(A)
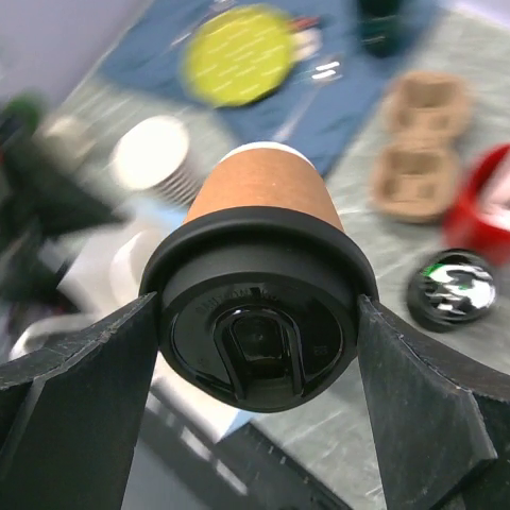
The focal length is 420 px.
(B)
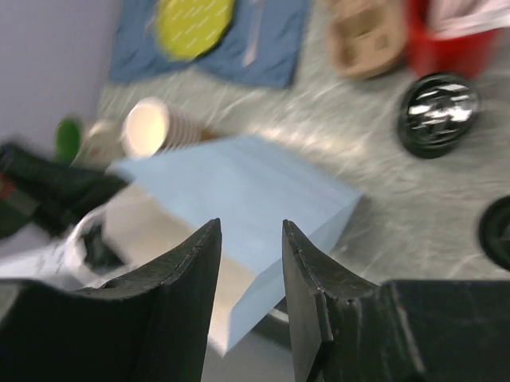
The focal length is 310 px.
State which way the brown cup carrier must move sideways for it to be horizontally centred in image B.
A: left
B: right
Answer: A
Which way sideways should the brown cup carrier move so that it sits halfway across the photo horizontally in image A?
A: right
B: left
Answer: B
